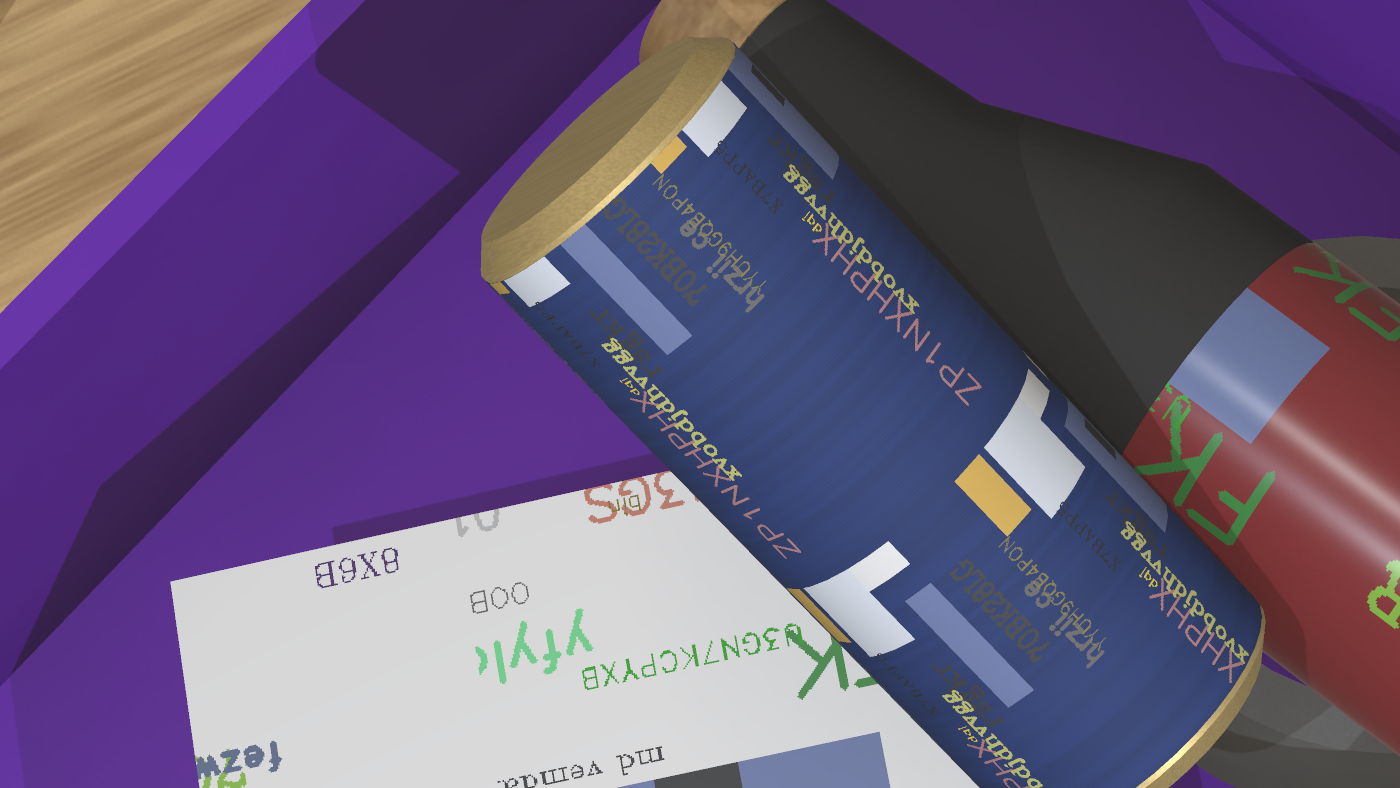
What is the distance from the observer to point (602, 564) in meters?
0.68

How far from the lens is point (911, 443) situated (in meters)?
0.60

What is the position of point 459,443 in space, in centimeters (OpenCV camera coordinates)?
(-4.6, 0.9, 75.7)

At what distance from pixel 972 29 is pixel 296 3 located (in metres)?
0.13

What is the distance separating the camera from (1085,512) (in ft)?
2.02

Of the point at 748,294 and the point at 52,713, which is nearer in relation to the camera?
the point at 748,294

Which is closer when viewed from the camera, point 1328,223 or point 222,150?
point 222,150

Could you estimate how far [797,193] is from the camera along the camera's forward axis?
0.60 m

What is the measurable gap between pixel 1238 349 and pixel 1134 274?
2.1 centimetres

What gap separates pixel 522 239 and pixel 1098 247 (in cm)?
10.6

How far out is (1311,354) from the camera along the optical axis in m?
0.64

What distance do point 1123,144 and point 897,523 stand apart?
4.03 inches

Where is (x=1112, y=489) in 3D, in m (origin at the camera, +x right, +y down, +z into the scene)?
(0.064, 0.015, 0.620)

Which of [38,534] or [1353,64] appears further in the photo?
[1353,64]

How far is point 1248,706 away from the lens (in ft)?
2.26

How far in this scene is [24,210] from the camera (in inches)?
30.59

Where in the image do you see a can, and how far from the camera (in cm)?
[871, 432], 60.2 cm

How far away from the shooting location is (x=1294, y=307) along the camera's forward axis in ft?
2.13
